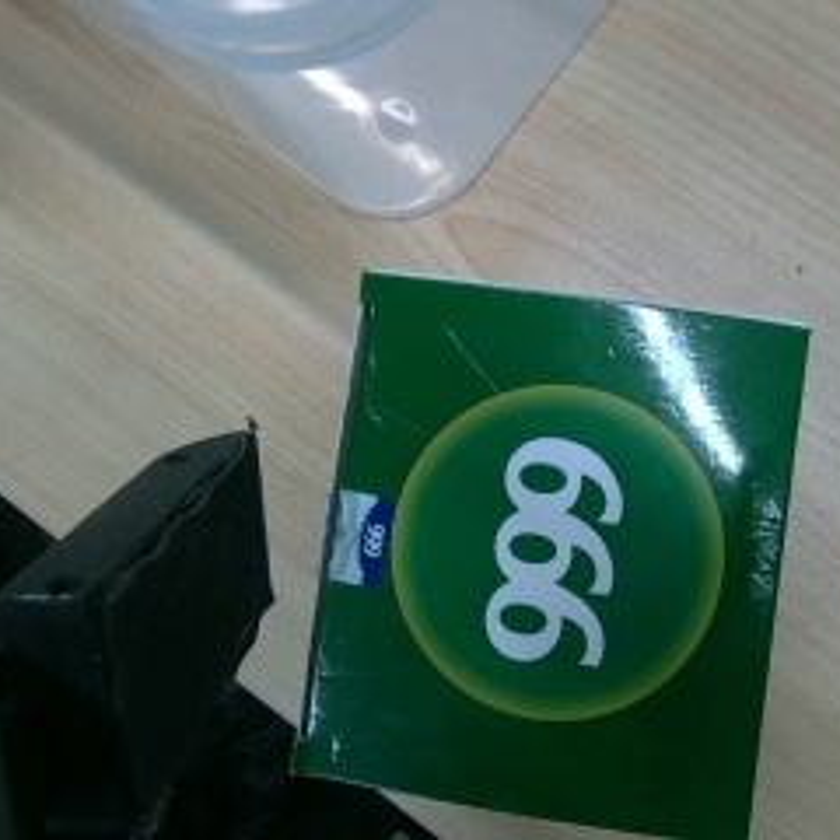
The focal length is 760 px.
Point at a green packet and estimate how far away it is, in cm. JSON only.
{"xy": [554, 530], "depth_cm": 12.3}
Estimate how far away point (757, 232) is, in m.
0.201
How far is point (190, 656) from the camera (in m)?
0.075
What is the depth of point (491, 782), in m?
0.121
